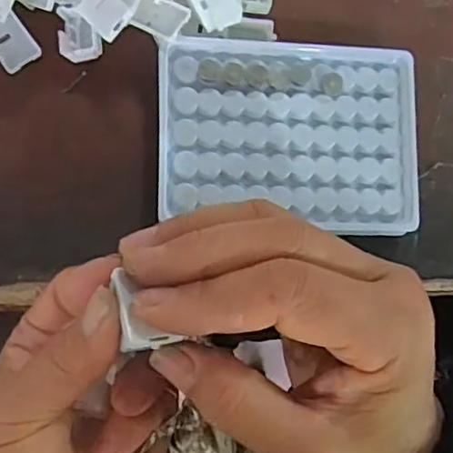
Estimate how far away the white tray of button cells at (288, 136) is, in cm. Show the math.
Edge pixels: (158, 136), (415, 136)
Physical span: about 12.9 cm
Span in pixels = 415 - 158 = 257 px
Focal length: about 610 px
Depth = focal length * physical span / span in pixels = 610 * 12.9 / 257 = 30.6 cm
